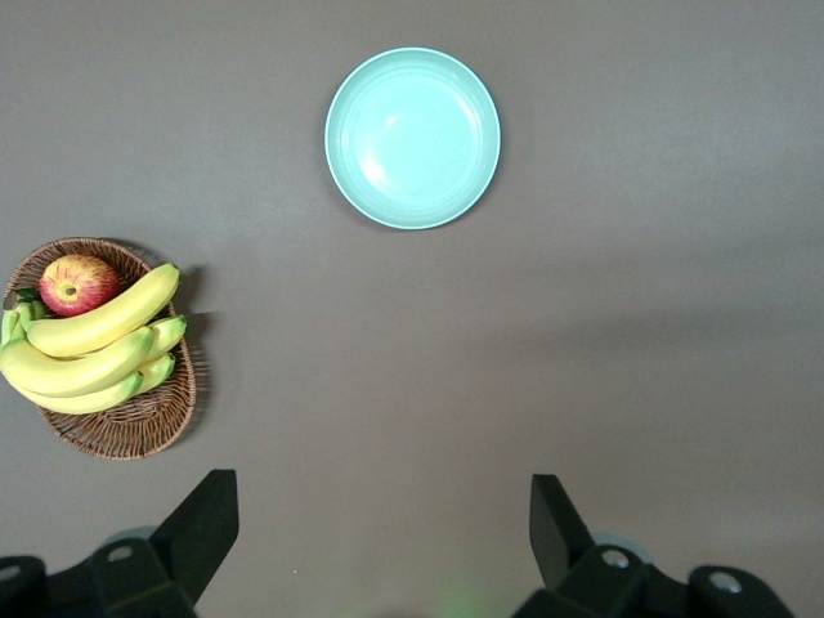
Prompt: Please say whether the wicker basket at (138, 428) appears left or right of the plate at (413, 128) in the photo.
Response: Left

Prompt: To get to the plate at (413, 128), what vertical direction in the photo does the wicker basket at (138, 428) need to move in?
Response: Up

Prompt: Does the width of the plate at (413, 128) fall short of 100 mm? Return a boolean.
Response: False

